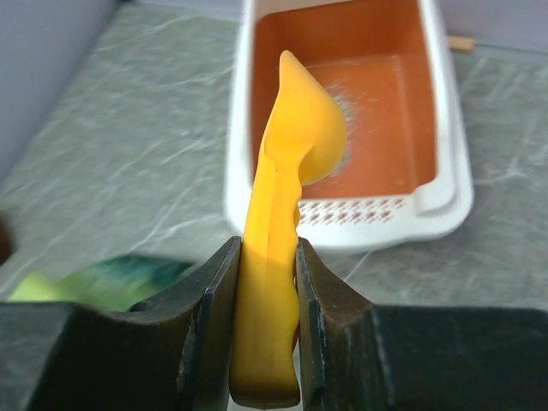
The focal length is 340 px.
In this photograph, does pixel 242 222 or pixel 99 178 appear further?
pixel 99 178

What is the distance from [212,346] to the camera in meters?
0.082

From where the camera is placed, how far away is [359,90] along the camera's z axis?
22.15 inches

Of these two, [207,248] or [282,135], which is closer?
[282,135]

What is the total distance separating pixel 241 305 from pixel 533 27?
24.39 inches

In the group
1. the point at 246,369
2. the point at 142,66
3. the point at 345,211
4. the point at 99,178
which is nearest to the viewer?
the point at 246,369

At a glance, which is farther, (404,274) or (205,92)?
(205,92)

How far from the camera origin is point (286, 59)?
203mm

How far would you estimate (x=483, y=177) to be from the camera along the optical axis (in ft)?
1.559

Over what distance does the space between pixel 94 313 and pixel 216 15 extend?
0.795 meters

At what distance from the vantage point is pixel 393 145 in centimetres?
51.5

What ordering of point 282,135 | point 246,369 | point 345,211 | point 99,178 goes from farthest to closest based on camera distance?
point 99,178
point 345,211
point 282,135
point 246,369

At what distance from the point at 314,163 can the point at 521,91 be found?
51.6 cm

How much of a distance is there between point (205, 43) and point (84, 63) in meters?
0.288

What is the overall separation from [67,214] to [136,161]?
15.6cm

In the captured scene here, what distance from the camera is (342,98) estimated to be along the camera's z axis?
0.563m

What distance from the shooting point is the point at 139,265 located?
0.399m

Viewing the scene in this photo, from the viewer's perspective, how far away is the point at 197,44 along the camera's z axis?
69.3cm

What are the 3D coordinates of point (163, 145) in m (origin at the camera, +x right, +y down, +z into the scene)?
(-0.202, -0.110, 0.620)

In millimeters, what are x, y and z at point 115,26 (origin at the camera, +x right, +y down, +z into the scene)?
(-364, -412, 772)

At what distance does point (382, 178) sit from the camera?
50.1 cm

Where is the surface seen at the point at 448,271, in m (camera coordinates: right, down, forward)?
(0.233, 0.088, 0.443)

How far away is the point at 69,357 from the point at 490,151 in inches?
22.57
